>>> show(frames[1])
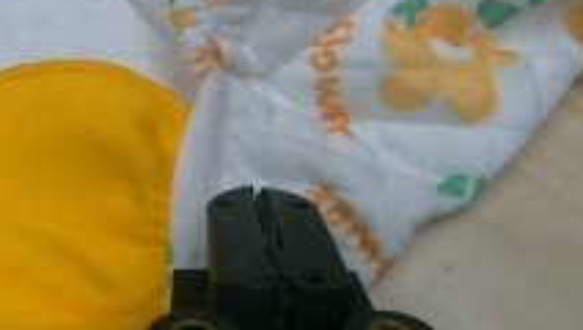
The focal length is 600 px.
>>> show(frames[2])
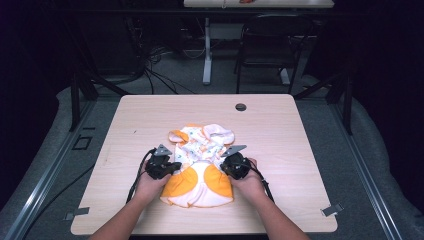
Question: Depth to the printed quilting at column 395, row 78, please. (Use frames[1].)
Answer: Around 0.127 metres

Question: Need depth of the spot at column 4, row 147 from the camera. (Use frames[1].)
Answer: Around 0.109 metres

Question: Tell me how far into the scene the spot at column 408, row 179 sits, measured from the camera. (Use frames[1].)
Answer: Around 0.123 metres

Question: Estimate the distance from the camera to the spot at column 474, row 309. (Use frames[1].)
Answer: Around 0.120 metres

